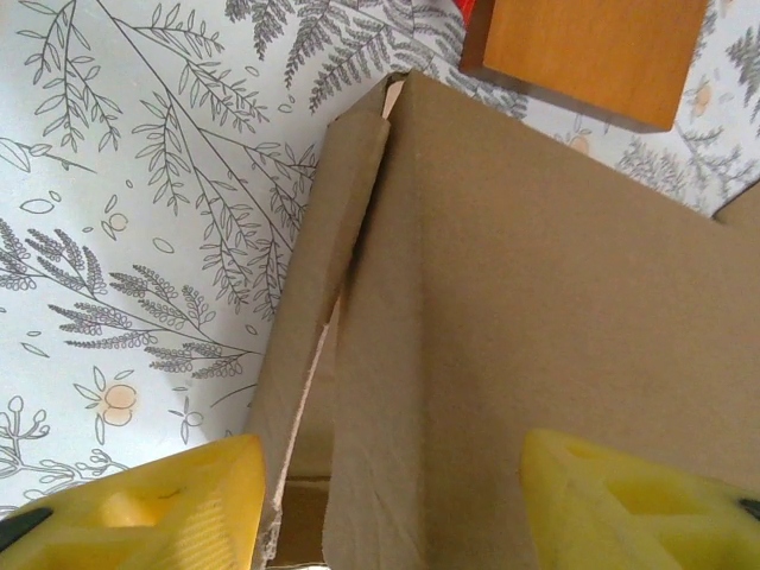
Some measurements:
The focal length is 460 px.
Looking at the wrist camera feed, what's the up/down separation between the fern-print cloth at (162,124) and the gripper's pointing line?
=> Up by 5.3 cm.
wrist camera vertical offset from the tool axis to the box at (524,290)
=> Up by 1.1 cm.
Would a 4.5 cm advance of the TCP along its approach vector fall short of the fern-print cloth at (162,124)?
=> Yes.
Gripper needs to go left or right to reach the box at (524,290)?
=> Right.
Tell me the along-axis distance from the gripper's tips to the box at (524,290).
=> 5.2 cm.
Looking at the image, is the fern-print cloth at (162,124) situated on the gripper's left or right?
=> Left.
